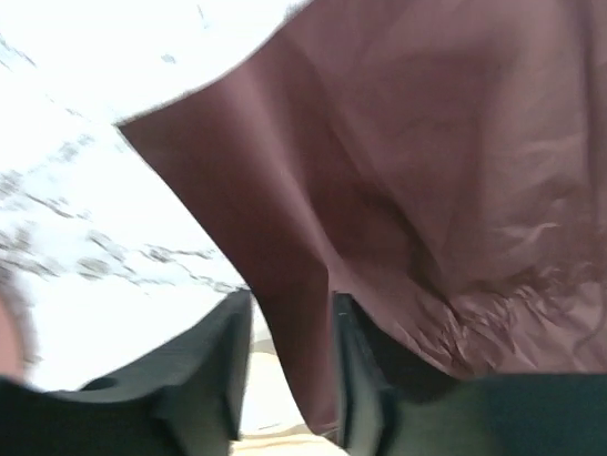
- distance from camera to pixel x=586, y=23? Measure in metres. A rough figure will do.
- It's 0.18 m away.
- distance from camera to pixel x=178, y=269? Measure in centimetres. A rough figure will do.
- Its depth is about 23 cm.
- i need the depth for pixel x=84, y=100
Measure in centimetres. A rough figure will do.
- It's 21 cm away.
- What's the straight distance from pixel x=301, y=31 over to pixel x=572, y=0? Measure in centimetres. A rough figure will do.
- They're about 11 cm apart.
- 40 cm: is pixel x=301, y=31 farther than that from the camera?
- No
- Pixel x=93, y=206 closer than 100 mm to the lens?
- No
